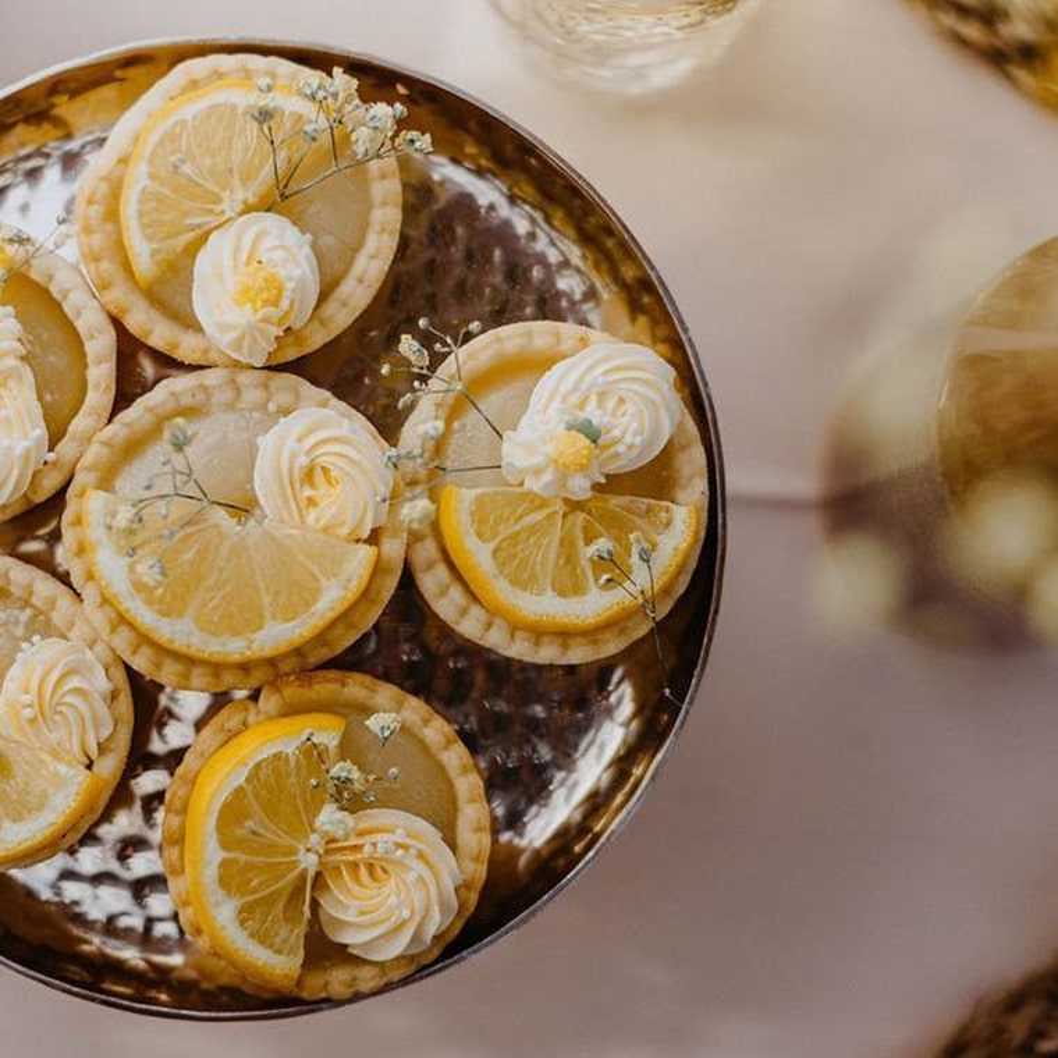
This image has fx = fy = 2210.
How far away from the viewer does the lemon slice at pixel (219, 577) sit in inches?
18.4 inches.
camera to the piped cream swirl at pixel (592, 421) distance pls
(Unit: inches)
18.3 inches.
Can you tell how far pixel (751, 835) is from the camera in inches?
21.2 inches.
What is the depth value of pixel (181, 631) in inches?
18.3 inches.
